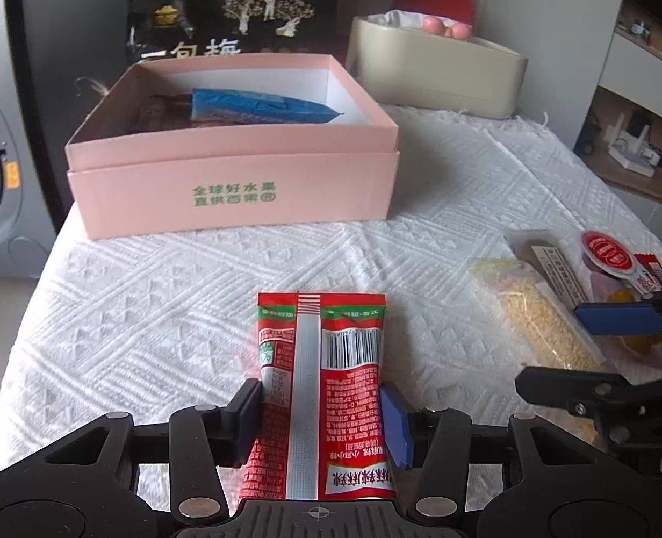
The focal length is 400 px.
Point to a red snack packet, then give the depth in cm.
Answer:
(316, 369), 15.4 cm

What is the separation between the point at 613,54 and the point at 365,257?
125.4 centimetres

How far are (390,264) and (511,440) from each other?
161 millimetres

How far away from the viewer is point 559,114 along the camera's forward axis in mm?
1035

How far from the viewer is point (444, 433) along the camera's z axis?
0.285 ft

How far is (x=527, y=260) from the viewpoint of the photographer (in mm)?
250

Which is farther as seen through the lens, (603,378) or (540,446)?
(603,378)

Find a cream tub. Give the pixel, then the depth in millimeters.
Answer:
[440,79], 445 millimeters

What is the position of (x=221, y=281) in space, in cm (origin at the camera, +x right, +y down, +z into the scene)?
(-5.9, 0.6, 21.4)

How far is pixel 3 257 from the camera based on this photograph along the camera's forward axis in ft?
2.549

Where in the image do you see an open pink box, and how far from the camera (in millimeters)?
(230,202), 234 millimeters

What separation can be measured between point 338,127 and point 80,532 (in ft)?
0.710

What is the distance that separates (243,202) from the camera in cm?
23.6

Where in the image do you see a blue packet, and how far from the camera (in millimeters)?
[263, 106], 227 millimeters

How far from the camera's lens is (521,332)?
204 millimetres

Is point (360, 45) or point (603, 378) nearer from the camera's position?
point (603, 378)

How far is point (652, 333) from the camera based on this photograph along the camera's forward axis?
166 millimetres

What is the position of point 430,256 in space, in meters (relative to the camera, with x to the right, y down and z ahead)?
(0.063, -0.008, 0.251)

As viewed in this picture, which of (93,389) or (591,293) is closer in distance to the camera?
(93,389)

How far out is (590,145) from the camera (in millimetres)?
1254

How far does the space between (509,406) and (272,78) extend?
34.8cm

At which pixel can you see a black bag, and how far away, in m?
(230, 14), 0.370 m
